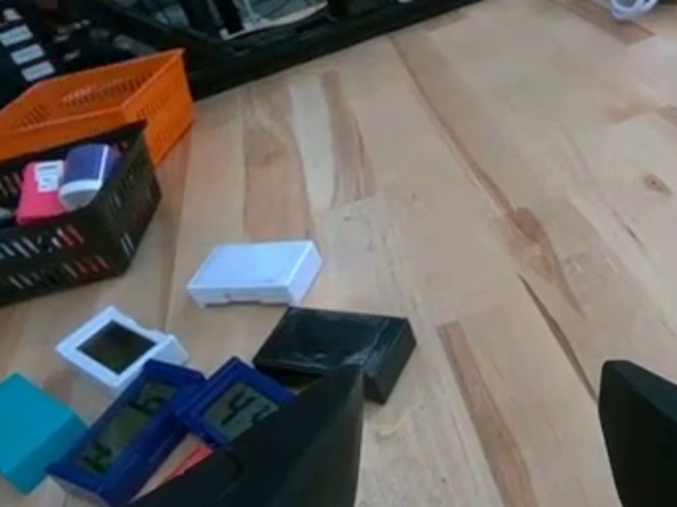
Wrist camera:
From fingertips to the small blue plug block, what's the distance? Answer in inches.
10.1
